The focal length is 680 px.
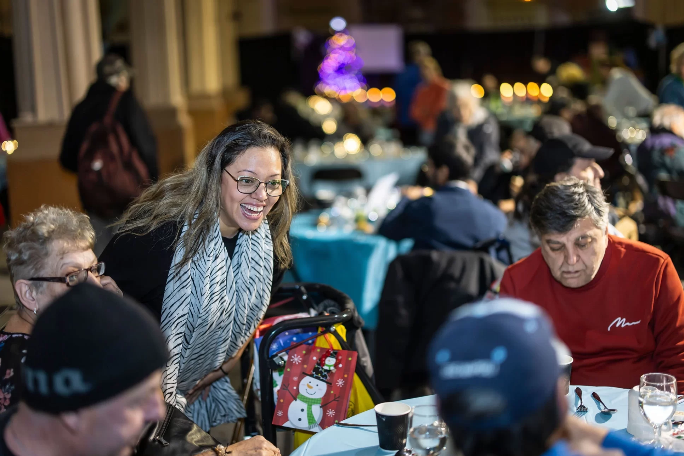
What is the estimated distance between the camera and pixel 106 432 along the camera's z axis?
3.41 feet

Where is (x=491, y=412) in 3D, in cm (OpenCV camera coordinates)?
(19, 23, 85)

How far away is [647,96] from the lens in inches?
327

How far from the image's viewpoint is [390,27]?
15057 millimetres

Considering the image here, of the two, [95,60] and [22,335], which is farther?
[95,60]

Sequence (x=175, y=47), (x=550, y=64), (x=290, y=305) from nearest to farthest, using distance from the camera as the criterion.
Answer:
(x=290, y=305) < (x=175, y=47) < (x=550, y=64)

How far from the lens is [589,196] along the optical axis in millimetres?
2074

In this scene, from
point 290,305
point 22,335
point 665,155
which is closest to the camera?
point 22,335

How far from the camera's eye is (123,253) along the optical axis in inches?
78.0

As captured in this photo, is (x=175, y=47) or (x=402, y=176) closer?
(x=402, y=176)

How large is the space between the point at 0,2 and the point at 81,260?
8.55 meters

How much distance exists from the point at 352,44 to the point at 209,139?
42.8 ft

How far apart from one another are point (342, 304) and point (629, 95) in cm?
731

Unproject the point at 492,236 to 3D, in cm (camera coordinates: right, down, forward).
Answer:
(71, 4, 318)

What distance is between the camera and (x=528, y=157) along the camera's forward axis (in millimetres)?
3897

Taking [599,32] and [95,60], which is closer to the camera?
[95,60]

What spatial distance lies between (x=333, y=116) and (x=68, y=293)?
29.3ft

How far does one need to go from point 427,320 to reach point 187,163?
21.0 ft

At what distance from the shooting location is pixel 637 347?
2.10 m

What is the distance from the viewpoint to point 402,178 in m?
7.12

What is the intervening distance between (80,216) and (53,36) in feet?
14.5

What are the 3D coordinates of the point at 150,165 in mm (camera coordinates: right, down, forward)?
(-1291, -421, 4557)

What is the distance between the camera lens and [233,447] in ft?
5.73
